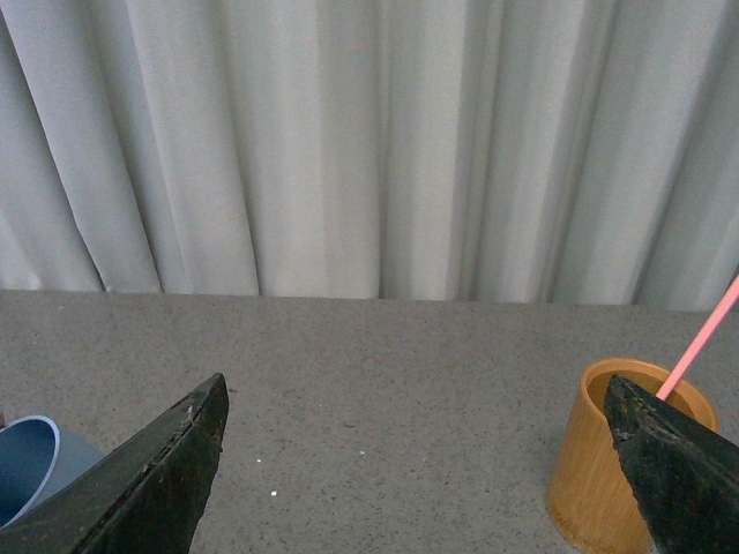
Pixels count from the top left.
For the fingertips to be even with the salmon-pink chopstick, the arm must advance sixteen centimetres.
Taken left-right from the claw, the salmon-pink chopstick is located twenty centimetres right.
